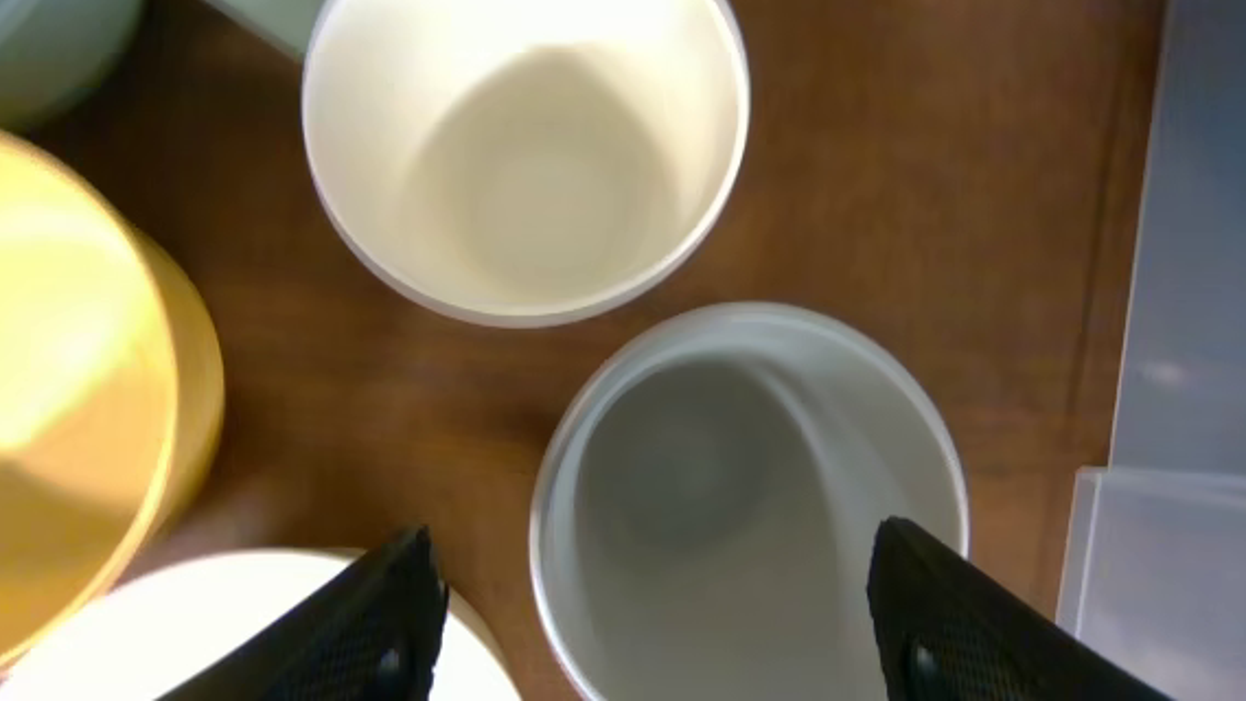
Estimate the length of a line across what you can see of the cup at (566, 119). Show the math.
Real size ≈ 7.9 cm
Edges: (303, 119), (747, 119)
Size in the image = 747 - 303 = 444 px
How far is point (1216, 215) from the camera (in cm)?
22.6
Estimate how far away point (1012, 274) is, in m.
0.220
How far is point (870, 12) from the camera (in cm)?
22.3
